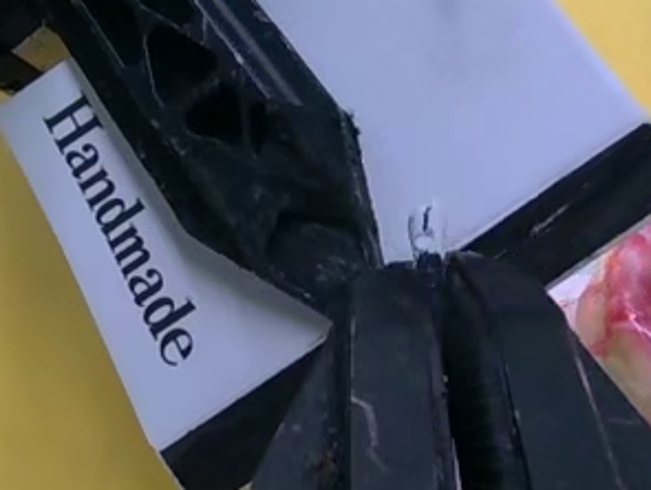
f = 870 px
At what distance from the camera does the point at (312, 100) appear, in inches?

4.5 inches

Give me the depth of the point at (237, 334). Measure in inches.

4.6 inches

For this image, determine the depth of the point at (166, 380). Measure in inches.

4.7 inches

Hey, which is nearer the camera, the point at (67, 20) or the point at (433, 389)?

The point at (433, 389)

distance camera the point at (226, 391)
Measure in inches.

4.6 inches

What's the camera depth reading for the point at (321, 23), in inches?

4.8 inches

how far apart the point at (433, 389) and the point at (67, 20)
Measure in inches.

3.3 inches

